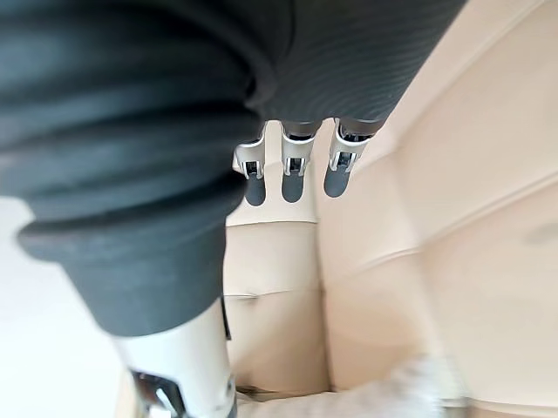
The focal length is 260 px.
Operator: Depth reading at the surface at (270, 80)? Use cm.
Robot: 6.2 cm.
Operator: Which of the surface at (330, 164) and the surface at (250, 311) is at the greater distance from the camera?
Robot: The surface at (250, 311).
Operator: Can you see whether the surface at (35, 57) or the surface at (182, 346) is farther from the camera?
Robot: The surface at (182, 346).
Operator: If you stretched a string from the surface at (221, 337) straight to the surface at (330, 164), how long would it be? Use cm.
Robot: 11.4 cm.
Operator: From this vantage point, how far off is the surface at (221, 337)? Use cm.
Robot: 7.9 cm.
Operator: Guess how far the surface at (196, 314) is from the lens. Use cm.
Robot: 6.8 cm.
